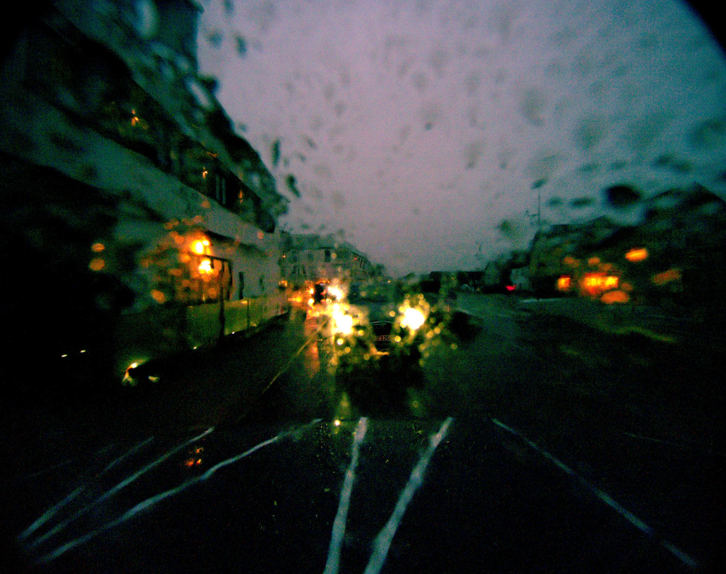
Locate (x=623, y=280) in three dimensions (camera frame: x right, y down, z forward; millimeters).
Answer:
(29219, -1006, 28795)

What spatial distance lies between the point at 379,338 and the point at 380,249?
169 centimetres

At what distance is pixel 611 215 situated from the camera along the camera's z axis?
3774 cm

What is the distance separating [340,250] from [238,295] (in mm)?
44256

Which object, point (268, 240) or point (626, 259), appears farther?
point (626, 259)

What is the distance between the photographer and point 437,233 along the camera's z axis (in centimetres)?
867

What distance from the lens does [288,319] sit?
1117cm

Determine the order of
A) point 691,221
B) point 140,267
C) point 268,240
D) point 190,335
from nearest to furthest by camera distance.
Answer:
point 190,335 < point 140,267 < point 268,240 < point 691,221

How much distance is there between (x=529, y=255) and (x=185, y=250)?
58389mm

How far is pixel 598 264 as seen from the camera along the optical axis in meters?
32.6

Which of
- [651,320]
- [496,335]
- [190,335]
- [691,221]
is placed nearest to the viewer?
[190,335]

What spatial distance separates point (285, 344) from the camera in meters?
7.35

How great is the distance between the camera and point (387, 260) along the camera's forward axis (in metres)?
4.90

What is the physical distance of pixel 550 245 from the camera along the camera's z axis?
44271 millimetres

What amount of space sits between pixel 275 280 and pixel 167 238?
9.79 metres

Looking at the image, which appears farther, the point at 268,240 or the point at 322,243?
the point at 322,243

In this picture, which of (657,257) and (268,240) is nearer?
(268,240)

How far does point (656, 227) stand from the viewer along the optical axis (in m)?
28.0

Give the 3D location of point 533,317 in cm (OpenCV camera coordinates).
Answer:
(766, 123, 1153)

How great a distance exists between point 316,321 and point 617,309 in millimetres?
14676

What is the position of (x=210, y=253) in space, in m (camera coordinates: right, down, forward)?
(-5.64, -1.32, 9.34)

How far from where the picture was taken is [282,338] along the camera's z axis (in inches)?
316

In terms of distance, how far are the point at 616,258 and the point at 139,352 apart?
41712 mm
